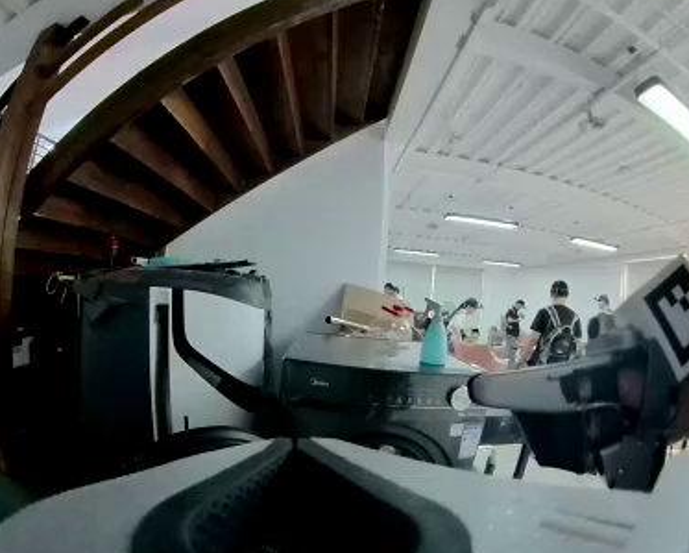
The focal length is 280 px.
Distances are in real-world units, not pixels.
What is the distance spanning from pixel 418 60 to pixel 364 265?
4.740ft

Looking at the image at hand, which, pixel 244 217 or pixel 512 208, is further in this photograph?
pixel 512 208

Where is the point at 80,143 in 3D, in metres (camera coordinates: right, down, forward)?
(-1.054, -0.593, 0.793)

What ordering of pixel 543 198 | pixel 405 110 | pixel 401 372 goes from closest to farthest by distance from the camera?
pixel 401 372 → pixel 405 110 → pixel 543 198

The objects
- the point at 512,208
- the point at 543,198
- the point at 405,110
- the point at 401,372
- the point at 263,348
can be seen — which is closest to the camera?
the point at 401,372

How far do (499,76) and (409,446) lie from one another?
2367mm

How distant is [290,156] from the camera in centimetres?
209.9

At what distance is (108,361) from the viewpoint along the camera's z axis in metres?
0.691

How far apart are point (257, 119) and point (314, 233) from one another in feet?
3.040

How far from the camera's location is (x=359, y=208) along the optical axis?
7.351 ft

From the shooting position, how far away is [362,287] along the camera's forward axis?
7.068ft

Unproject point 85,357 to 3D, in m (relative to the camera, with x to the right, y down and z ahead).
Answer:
(-0.872, 0.267, 0.676)

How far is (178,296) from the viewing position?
775 millimetres

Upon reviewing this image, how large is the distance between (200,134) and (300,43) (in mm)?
693

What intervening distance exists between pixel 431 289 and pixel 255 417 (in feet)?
19.667

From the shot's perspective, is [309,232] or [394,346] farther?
[309,232]

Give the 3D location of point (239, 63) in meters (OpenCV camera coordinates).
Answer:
(-0.470, -1.066, 1.147)

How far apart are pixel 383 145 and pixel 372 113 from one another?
27.3 cm

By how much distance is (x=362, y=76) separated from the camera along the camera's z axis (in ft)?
5.322

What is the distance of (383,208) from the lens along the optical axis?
2289 millimetres

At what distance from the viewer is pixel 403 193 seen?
415.2 centimetres

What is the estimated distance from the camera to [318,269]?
7.052 feet

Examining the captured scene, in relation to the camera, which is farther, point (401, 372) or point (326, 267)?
point (326, 267)
